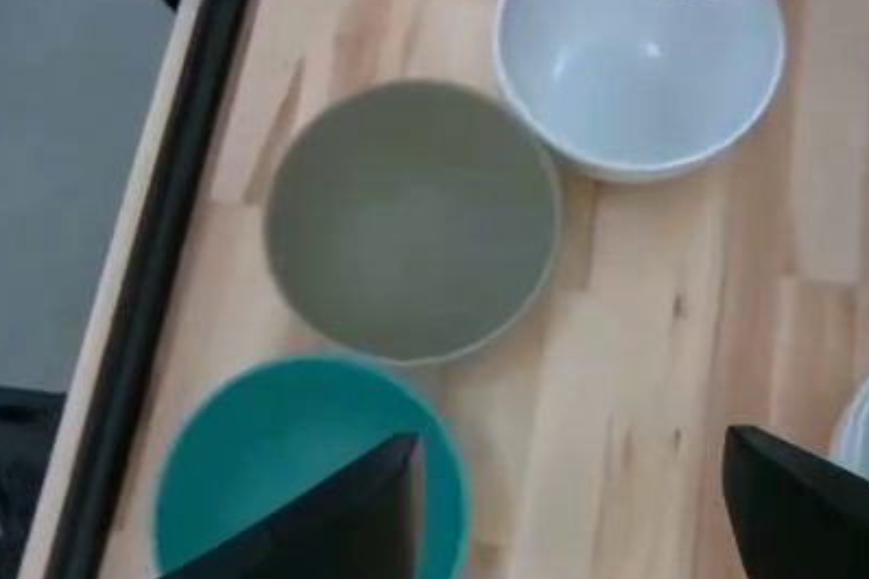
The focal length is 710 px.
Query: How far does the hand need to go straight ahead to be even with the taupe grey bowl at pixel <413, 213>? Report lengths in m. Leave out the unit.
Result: 0.302
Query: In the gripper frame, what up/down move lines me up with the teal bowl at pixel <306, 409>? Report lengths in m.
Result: down by 0.107
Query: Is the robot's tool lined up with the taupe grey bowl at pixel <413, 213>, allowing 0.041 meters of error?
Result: Nope
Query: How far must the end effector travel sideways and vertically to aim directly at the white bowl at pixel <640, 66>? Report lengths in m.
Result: right by 0.073, up by 0.064
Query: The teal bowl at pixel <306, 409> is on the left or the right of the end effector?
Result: left
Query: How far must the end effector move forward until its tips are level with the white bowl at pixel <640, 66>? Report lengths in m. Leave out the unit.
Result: 0.372
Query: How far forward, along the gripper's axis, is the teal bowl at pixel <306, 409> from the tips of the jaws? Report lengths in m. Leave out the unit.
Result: 0.239
